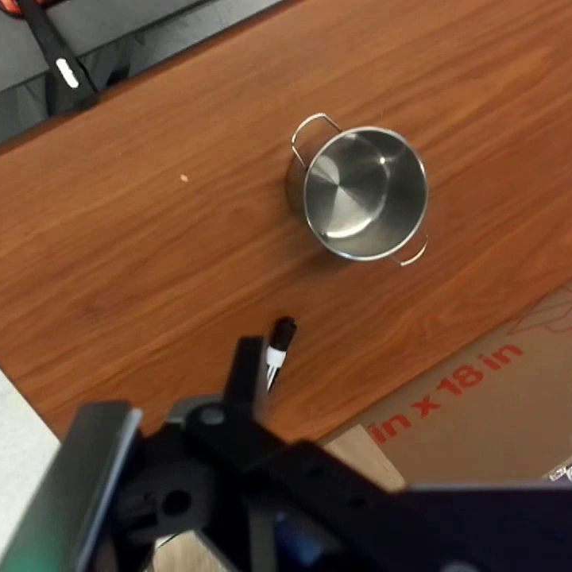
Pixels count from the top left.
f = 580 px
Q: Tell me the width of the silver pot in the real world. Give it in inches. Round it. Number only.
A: 4
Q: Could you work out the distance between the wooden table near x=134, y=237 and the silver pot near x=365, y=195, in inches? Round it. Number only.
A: 7
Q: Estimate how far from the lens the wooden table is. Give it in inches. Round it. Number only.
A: 17
